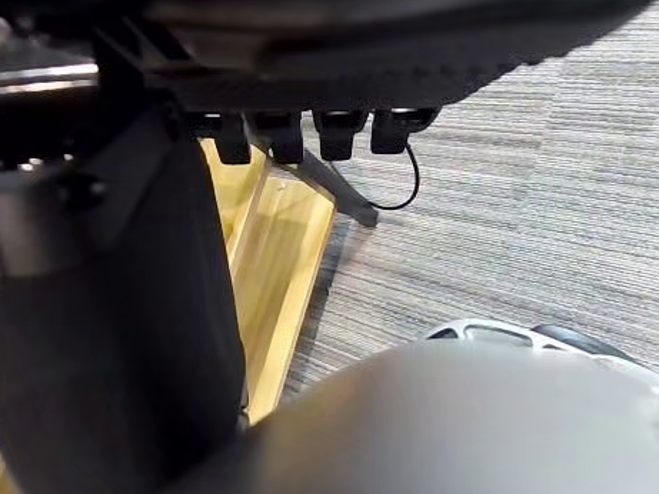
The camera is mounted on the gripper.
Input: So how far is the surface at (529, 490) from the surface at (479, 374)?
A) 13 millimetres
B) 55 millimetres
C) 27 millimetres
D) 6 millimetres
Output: C) 27 millimetres
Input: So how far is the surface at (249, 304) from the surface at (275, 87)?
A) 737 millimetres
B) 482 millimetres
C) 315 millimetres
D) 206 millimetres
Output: B) 482 millimetres
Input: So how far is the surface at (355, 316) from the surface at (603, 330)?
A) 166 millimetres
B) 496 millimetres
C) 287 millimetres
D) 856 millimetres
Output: C) 287 millimetres
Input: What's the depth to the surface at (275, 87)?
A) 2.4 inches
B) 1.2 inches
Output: A) 2.4 inches
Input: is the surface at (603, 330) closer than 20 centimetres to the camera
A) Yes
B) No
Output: B) No
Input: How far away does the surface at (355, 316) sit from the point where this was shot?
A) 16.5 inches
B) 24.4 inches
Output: B) 24.4 inches
